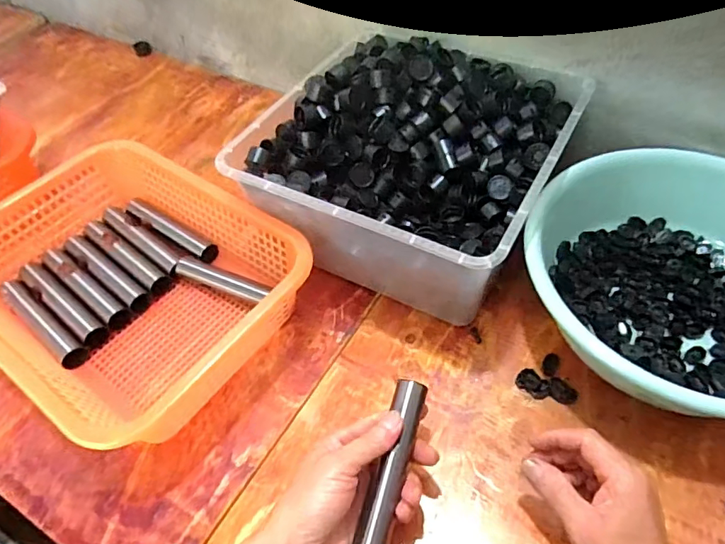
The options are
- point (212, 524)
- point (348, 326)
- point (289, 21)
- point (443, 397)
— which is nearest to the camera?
point (212, 524)

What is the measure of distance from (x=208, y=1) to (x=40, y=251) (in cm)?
43.0

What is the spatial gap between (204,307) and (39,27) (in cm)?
78.2

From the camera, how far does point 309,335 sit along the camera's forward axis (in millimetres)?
536

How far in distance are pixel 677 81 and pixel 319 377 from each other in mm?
458

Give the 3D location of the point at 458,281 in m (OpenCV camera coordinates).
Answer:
(0.088, 0.009, 0.450)

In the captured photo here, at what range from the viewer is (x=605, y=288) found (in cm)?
51.5

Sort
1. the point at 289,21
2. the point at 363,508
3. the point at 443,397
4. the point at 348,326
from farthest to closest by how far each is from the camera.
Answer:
the point at 289,21, the point at 348,326, the point at 443,397, the point at 363,508

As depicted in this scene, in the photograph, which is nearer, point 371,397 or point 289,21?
point 371,397

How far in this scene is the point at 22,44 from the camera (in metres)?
0.947

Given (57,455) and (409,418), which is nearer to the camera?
(409,418)

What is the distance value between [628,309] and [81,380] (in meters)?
0.550

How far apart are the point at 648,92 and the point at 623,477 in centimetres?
37.2

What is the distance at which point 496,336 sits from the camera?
1.674 feet

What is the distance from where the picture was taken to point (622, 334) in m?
0.481

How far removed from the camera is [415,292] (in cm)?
51.4

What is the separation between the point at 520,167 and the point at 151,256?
1.374 feet

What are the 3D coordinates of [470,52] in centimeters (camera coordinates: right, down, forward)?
(12.7, -25.5, 57.8)

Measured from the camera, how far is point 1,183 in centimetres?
61.8

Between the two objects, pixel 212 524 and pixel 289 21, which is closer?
pixel 212 524

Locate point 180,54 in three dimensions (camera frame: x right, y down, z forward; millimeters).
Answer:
(-306, -368, 873)

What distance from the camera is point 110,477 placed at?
46.5 centimetres

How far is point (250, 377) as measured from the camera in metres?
0.510
